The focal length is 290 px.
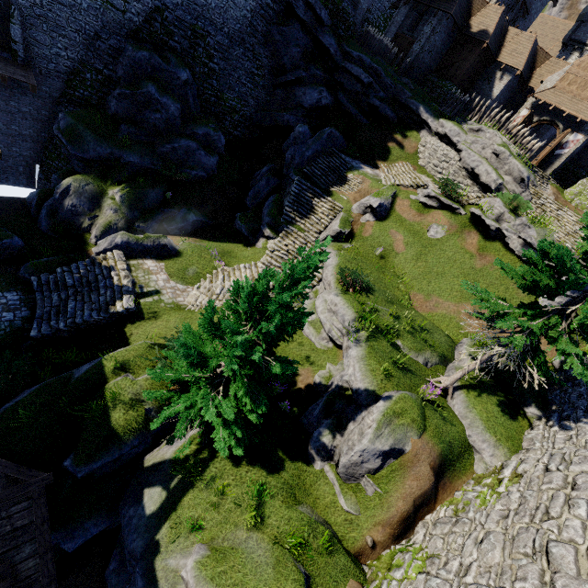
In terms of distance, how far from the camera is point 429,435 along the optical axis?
8.99m

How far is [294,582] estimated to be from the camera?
23.3ft

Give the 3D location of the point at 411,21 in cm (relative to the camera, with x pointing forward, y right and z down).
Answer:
(2927, 1166, -2712)

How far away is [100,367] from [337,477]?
901cm

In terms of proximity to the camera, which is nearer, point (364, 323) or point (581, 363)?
point (581, 363)

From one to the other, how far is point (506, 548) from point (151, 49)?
2927 cm

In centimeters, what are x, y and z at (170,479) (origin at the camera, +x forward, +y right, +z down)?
(880, -370, 554)

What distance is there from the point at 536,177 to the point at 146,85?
31102 millimetres

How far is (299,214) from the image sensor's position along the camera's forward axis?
20.5 m

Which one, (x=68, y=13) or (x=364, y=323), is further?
(x=68, y=13)

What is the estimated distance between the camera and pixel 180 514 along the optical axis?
8.29m

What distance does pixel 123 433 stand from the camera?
936 cm

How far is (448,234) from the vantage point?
19.6 meters

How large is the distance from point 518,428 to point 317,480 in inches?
290

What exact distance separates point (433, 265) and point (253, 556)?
17.1 metres

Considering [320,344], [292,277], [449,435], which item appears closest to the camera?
[292,277]

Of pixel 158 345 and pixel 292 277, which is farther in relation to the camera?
pixel 158 345

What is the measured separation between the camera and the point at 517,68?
27875 mm

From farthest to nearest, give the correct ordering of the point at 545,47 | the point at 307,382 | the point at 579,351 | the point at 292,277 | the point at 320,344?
the point at 545,47
the point at 320,344
the point at 307,382
the point at 579,351
the point at 292,277

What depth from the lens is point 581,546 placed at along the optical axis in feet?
18.4

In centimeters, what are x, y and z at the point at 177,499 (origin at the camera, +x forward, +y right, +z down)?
(850, -336, 594)

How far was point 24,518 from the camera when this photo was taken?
263 inches

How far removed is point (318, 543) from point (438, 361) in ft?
27.9
